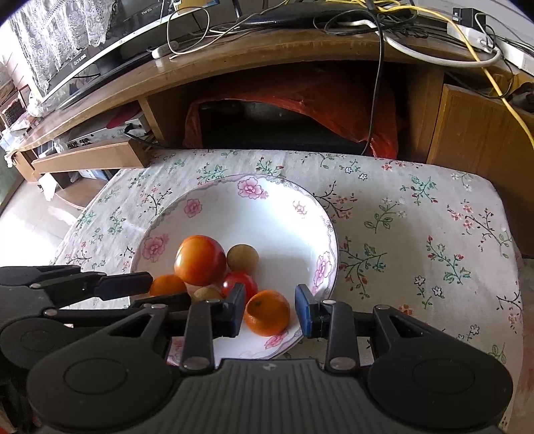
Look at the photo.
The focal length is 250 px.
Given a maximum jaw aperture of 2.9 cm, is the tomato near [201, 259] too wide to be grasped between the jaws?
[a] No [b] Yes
b
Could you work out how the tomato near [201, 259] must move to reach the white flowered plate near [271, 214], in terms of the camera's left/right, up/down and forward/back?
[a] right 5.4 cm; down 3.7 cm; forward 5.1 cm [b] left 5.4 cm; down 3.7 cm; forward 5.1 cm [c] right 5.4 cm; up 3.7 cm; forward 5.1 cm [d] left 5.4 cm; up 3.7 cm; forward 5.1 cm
c
